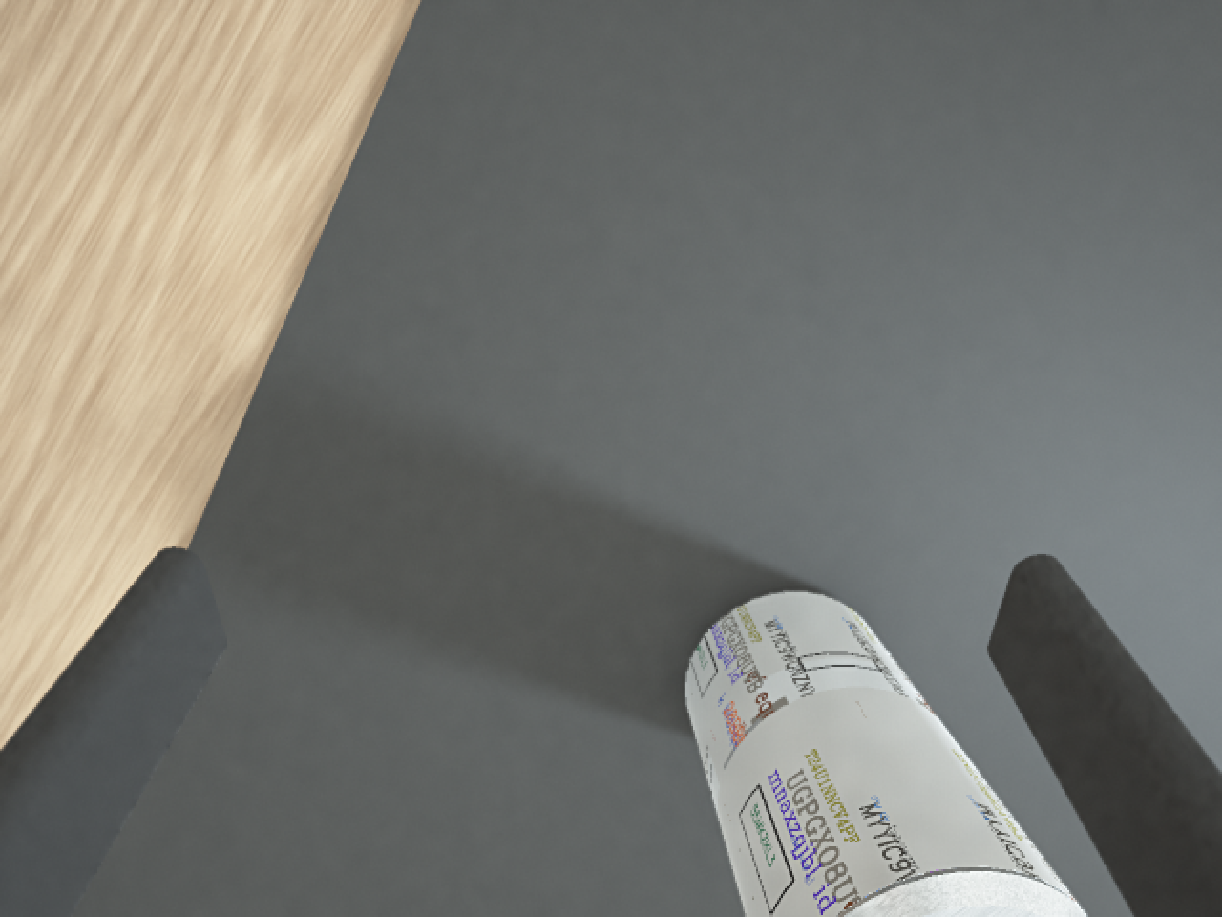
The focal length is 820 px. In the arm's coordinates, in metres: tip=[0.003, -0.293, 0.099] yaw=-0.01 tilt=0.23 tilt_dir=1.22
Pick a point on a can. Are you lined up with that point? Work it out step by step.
Can: at (848, 778)
Going straight down, the gripper lands at: (573, 381)
Error right in the image ≈ 0.057 m
Error up in the image ≈ -0.070 m
Image right, in the arm's axes = (cos(yaw), sin(yaw)) = (cos(-0.01), sin(-0.01)) = (1.000, -0.010)
Image up, in the arm's axes = (-sin(yaw), cos(yaw)) = (0.010, 1.000)
Move = error right × image right + error up × image up = 0.057 × (1.000, -0.010) + (-0.070) × (0.010, 1.000) = (0.056, -0.071) m
Goal = tip + move = (0.003, -0.293) + (0.056, -0.071) = (0.059, -0.364) m
Distance to move = √(0.056² + (-0.071)²) = 0.090 m
Lined up (within 0.02 m)? 0.090 ≥ 0.02, so no
